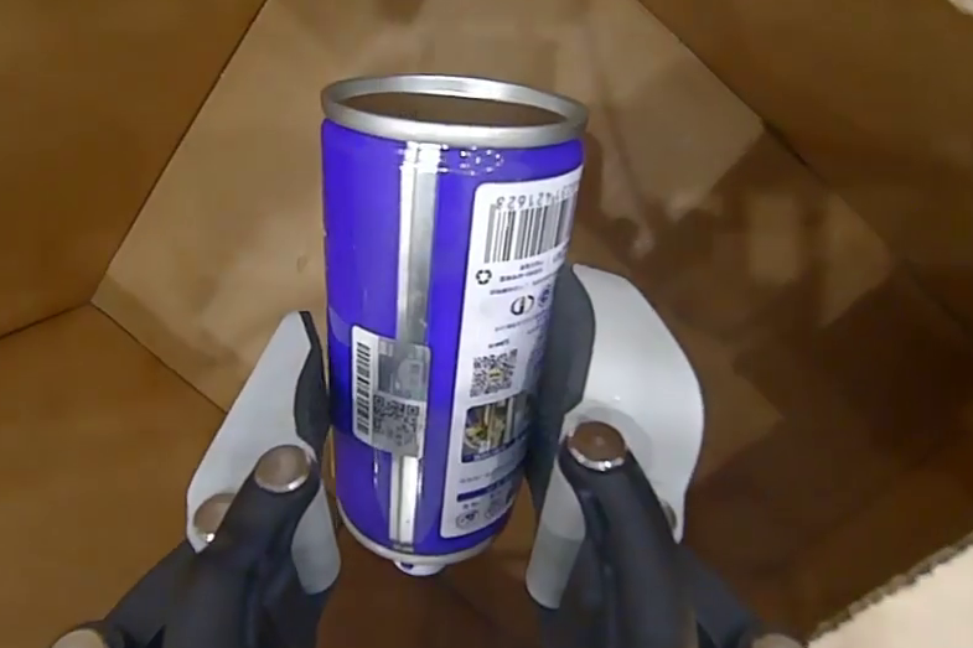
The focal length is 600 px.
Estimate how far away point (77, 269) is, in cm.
22.7
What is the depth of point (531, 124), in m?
0.087
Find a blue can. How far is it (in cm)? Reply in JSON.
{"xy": [450, 182], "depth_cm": 8.6}
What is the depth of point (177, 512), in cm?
21.0
